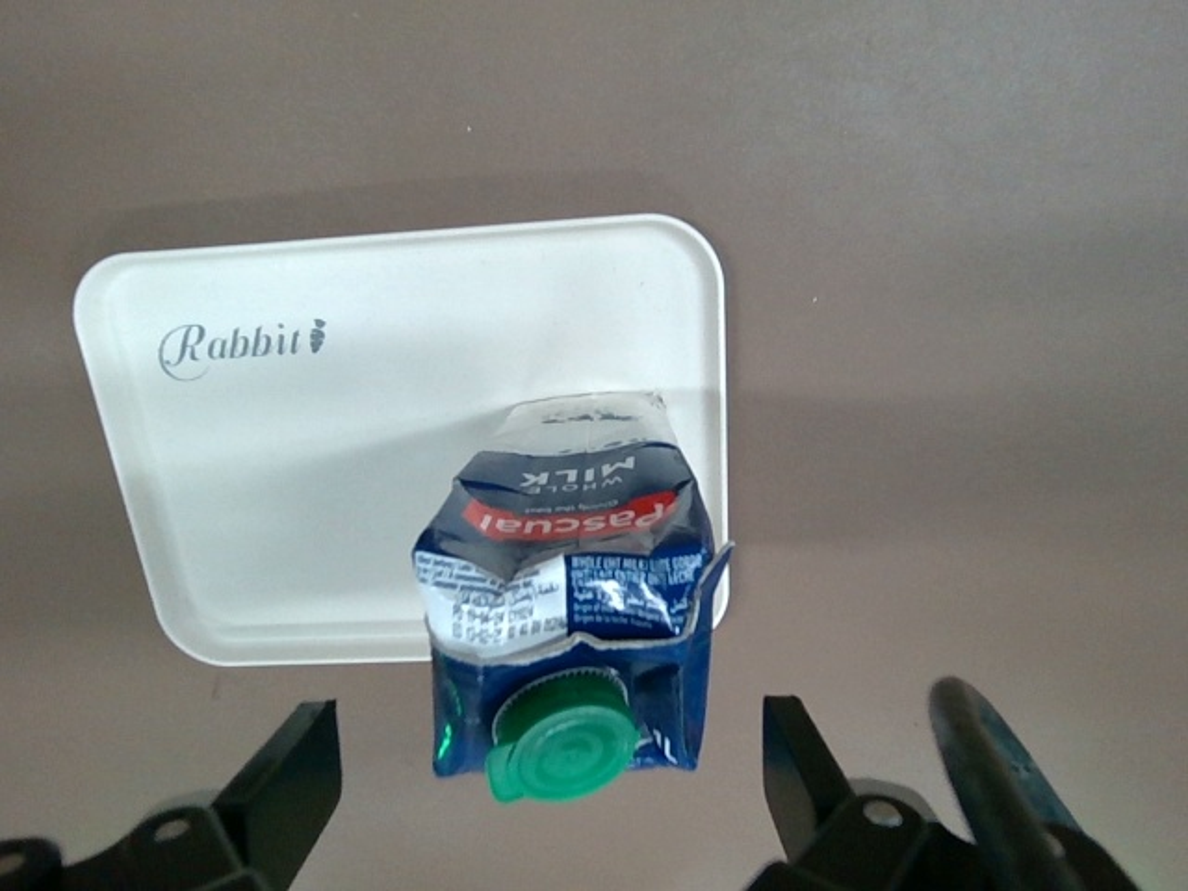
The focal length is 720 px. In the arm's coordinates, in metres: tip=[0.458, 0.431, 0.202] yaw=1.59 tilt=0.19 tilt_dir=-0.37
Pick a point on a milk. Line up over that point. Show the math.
Milk: pixel (567, 555)
Going straight down, the gripper lands at: (558, 675)
Gap right in the image ≈ 0.000 m
Gap up in the image ≈ 0.025 m
Image right, in the arm's axes = (cos(yaw), sin(yaw)) = (cos(1.59), sin(1.59)) = (-0.019, 1.000)
Image up, in the arm's axes = (-sin(yaw), cos(yaw)) = (-1.000, -0.019)
Move = gap right × image right + gap up × image up = 0.000 × (-0.019, 1.000) + 0.025 × (-1.000, -0.019) = (-0.025, 0.000) m
New position = tip + move = (0.458, 0.431) + (-0.025, 0.000) = (0.433, 0.431) m
Length of the move = √((-0.025)² + 0.000²) = 0.025 m
Lined up to begin with (within 0.02 m)? 0.025 ≥ 0.02, so no
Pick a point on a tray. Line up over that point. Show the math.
Tray: pixel (316, 464)
Going straight down, the gripper lands at: (558, 675)
Gap right in the image ≈ -0.142 m
Gap up in the image ≈ -0.005 m (measured parallel to the ground, though from here the point appears above the landing spot)
Image right, in the arm's axes = (cos(yaw), sin(yaw)) = (cos(1.59), sin(1.59)) = (-0.019, 1.000)
Image up, in the arm's axes = (-sin(yaw), cos(yaw)) = (-1.000, -0.019)
Move = gap right × image right + gap up × image up = -0.142 × (-0.019, 1.000) + (-0.005) × (-1.000, -0.019) = (0.008, -0.142) m
New position = tip + move = (0.458, 0.431) + (0.008, -0.142) = (0.466, 0.289) m
Length of the move = √(0.008² + (-0.142)²) = 0.142 m
Lined up to begin with (within 0.02 m)? 0.142 ≥ 0.02, so no
